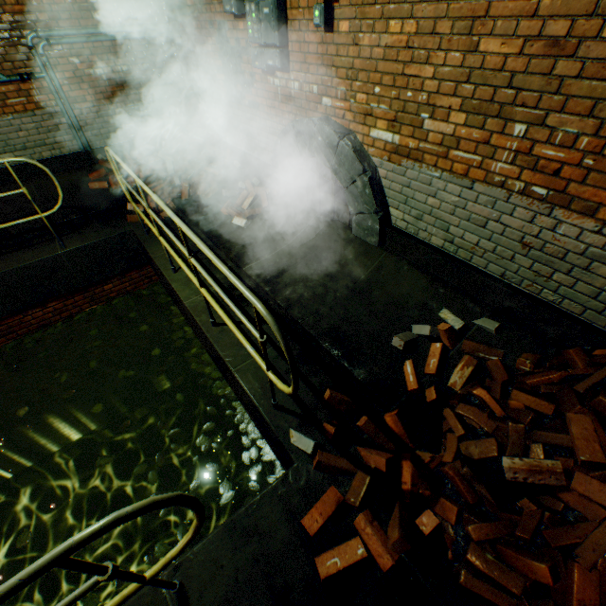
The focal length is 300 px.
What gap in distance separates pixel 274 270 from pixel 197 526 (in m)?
2.88

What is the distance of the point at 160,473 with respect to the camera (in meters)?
6.93

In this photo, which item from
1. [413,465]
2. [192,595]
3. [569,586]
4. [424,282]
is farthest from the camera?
[424,282]

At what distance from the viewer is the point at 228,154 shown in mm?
5805

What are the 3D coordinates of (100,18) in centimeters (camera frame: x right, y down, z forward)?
(-343, -483, 515)

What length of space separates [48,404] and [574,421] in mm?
7951

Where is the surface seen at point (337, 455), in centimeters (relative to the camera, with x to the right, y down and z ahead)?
(27, 118, 233)

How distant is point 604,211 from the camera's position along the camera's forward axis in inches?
79.6

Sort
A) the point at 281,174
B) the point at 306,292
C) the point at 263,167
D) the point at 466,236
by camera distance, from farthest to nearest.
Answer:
the point at 263,167 > the point at 281,174 > the point at 306,292 > the point at 466,236

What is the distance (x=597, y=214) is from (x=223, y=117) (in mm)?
5758

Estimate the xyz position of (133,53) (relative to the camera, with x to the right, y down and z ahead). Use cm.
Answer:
(-316, -463, 562)

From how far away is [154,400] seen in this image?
24.5 ft

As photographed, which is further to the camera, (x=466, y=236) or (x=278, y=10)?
(x=278, y=10)

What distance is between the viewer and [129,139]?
629 centimetres

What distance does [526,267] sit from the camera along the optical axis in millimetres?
2566

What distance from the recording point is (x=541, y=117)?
2068 mm

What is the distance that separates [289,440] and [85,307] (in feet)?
15.9

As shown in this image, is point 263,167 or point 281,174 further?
point 263,167

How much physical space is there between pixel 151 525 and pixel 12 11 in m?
9.29

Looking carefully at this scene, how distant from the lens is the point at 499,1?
1979mm

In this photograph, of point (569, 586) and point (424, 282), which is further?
point (424, 282)

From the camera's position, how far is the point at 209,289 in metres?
3.90

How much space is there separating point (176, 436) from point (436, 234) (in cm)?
729
